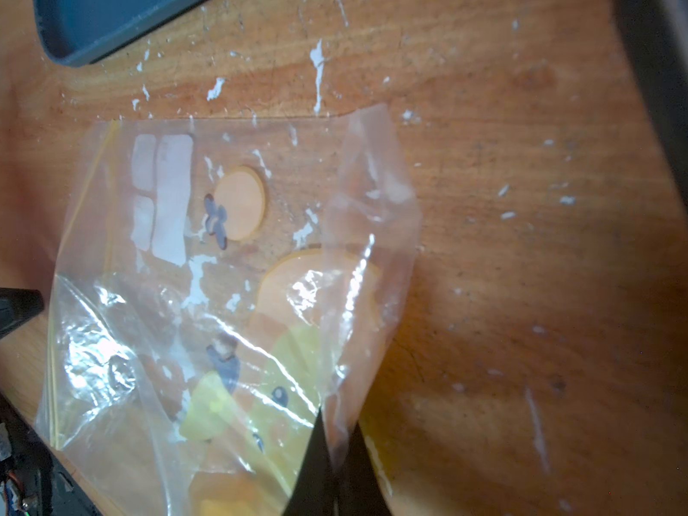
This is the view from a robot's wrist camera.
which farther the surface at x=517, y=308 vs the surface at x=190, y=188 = surface at x=190, y=188
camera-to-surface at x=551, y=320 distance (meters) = 0.074
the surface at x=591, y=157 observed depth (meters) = 0.068
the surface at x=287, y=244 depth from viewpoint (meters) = 0.111
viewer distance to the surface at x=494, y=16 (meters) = 0.074
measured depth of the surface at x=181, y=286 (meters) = 0.143
